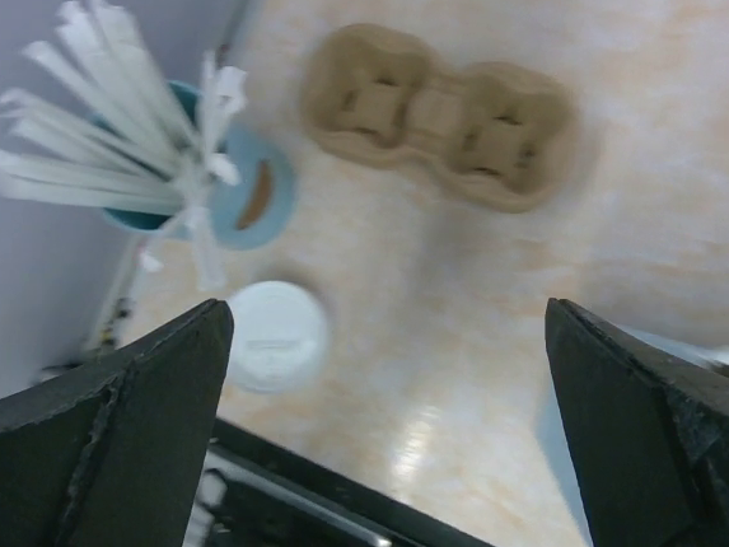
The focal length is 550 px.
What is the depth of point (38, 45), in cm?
31.4
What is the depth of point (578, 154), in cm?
47.9
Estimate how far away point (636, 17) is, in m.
0.482
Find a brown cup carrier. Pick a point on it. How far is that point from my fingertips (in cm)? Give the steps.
Where the fingertips would meet: at (387, 314), depth ≈ 14.9 cm
Brown cup carrier: at (484, 121), depth ≈ 46.0 cm
Forward = object depth - fingertip depth = 46.0 - 14.9 = 31.1 cm
Right of the fingertips ≈ 8.1 cm
Down from the fingertips ≈ -12.1 cm
Distance = √(forward² + right² + down²) = √(31.1² + 8.1² + (-12.1)²) = 34.3 cm
